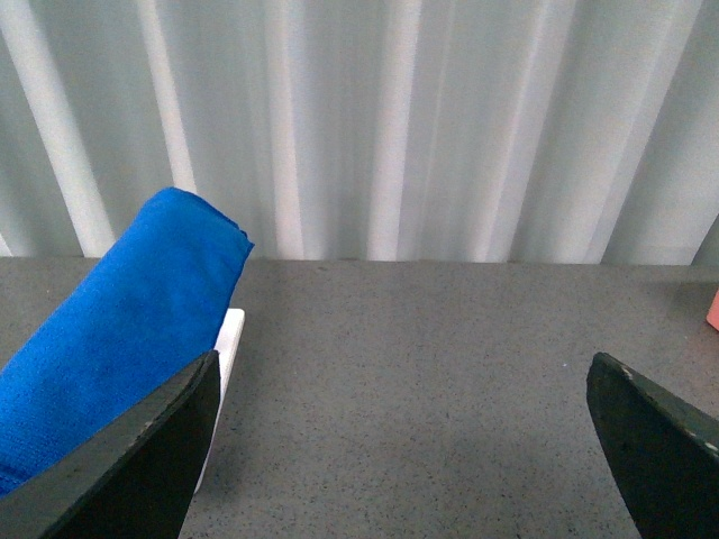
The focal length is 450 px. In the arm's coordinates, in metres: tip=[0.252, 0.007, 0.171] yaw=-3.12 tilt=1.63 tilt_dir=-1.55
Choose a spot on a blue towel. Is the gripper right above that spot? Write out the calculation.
Blue towel: at (146, 311)
Going straight down, the gripper lands: below the image
Gap right in the image ≈ -0.162 m
Gap up in the image ≈ 0.201 m
Image right, in the arm's axes = (cos(yaw), sin(yaw)) = (cos(-3.12), sin(-3.12)) = (-1.000, -0.022)
Image up, in the arm's axes = (-sin(yaw), cos(yaw)) = (0.022, -1.000)
Move = gap right × image right + gap up × image up = -0.162 × (-1.000, -0.022) + 0.201 × (0.022, -1.000) = (0.166, -0.197) m
New position = tip + move = (0.252, 0.007) + (0.166, -0.197) = (0.418, -0.190) m
Length of the move = √(0.166² + (-0.197)²) = 0.258 m
Lined up (within 0.02 m)? 0.258 ≥ 0.02, so no
